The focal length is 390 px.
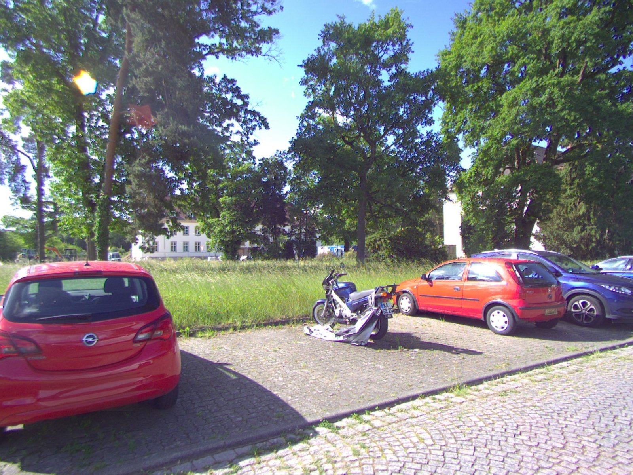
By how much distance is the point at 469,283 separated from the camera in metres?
8.22

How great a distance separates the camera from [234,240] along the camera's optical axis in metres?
52.5

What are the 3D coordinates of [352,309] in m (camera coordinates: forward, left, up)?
(7.19, -0.65, -1.27)

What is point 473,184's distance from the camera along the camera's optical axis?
34196mm

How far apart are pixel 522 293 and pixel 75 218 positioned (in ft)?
85.3

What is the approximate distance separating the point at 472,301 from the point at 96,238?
2237 centimetres

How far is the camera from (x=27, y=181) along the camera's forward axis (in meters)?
38.9

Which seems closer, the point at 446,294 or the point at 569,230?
the point at 446,294

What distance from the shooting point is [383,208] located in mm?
34927

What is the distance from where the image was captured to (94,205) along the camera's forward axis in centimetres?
2689

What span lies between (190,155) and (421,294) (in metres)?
21.4

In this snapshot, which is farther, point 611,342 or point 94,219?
point 94,219

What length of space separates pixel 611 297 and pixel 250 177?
4636 cm

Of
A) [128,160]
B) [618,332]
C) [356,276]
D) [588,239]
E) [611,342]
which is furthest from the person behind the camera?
[588,239]

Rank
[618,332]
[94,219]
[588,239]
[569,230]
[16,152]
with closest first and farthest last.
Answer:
1. [618,332]
2. [94,219]
3. [16,152]
4. [569,230]
5. [588,239]

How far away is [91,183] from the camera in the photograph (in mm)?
29210

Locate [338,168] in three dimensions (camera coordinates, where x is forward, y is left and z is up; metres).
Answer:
(23.56, -1.28, 4.01)

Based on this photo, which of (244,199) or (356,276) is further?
(244,199)

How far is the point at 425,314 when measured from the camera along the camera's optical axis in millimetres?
10037

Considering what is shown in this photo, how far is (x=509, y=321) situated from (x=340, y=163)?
17.6 meters

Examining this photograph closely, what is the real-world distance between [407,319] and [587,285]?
375cm

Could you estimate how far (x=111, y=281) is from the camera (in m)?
3.64

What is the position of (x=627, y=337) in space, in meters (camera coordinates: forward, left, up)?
(7.58, -5.76, -1.78)
